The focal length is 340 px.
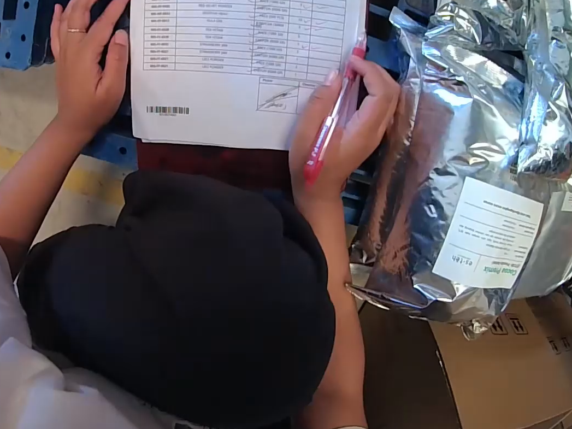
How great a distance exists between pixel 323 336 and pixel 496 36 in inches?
13.10

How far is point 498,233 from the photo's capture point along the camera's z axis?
23.2cm

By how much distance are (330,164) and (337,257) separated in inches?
3.76

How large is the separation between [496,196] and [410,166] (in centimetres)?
8.1

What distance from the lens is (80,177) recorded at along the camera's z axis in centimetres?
51.2

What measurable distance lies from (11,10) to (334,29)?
358mm

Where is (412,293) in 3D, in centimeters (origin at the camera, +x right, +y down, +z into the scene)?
(11.1, 7.0, 27.4)

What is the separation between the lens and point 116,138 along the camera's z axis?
0.32 m

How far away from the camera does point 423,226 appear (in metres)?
0.26

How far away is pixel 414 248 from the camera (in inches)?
10.69

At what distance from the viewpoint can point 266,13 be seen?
0.848ft

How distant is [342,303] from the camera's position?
316 millimetres

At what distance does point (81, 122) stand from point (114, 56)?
7.0cm

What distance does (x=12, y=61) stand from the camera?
0.26m

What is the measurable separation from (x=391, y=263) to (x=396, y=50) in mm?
196

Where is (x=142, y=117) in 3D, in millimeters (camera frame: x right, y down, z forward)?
(-139, -94, 298)

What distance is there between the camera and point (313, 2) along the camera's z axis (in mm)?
257

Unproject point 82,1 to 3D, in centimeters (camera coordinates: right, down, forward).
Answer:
(-17.3, -18.7, 21.2)
